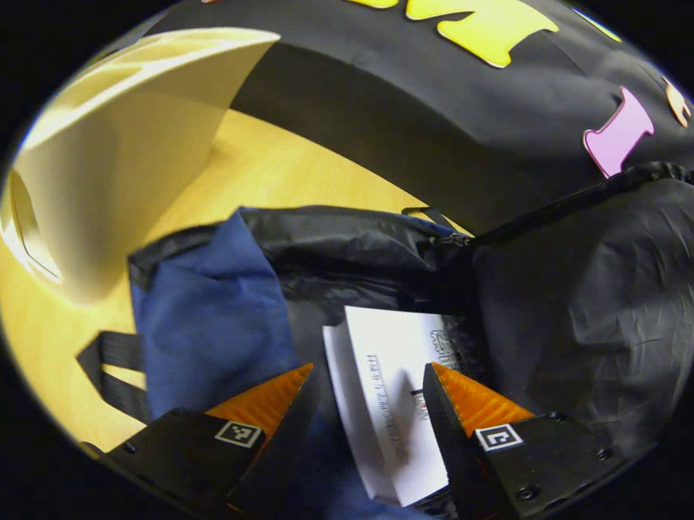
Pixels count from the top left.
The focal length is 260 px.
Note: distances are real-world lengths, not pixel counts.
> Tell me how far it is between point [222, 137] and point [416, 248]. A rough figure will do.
316 millimetres
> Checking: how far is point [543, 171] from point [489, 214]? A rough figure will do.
166 millimetres
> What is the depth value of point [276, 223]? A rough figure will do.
159 millimetres
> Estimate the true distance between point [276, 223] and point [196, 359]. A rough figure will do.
106 millimetres
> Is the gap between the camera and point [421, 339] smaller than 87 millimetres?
No
